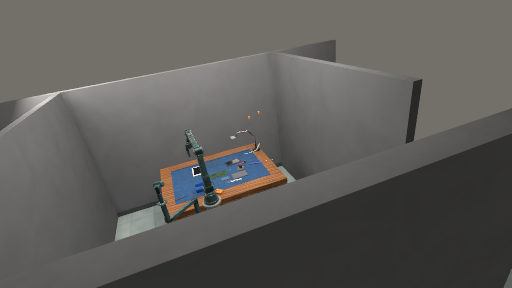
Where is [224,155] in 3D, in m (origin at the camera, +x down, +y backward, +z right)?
(0.158, -3.672, -0.434)

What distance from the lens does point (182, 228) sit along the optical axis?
2.572ft

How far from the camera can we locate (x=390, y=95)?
1.96m

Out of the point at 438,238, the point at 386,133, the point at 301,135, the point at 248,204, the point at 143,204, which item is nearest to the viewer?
the point at 248,204

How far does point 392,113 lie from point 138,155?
10.467 ft

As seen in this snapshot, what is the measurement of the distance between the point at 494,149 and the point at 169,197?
274.6cm

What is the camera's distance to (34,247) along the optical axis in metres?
1.88

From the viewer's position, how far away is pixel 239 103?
3.94 metres

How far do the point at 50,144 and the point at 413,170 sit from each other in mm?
2971

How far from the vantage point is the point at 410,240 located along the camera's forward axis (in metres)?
1.05

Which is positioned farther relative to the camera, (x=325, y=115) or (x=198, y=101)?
(x=198, y=101)

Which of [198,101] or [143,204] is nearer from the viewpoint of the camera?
[198,101]

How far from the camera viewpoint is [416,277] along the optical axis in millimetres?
1187

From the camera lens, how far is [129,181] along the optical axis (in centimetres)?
381.1

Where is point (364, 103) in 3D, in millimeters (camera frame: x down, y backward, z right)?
(-341, -2247, 914)

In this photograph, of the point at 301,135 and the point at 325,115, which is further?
the point at 301,135

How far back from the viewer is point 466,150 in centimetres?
95.5

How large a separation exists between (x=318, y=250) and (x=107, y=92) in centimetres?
330.9

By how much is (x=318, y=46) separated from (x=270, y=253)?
3.81 meters

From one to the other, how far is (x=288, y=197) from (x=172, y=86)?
3083mm

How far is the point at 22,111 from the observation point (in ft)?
10.05

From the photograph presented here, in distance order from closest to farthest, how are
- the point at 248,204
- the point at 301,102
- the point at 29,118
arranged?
the point at 248,204 < the point at 29,118 < the point at 301,102

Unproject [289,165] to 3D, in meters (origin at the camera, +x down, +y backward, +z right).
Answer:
(0.346, -4.296, 0.540)
